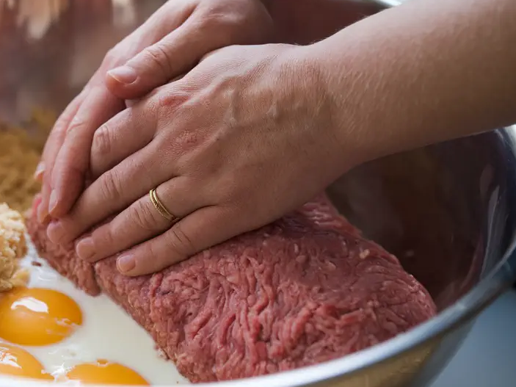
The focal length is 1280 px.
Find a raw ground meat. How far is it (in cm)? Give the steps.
Pixel: (263, 295)
Opposite edges: (57, 270), (428, 295)
Apparent size = √((428 - 57)² + (295 - 270)²) = 372 px
Real size ≈ 16.9 cm
Depth = focal length × real size / apparent size = 1280 × 16.9 / 372 = 58.2 cm
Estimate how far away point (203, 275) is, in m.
0.593
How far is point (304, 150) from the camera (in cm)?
53.0
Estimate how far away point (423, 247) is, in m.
0.667
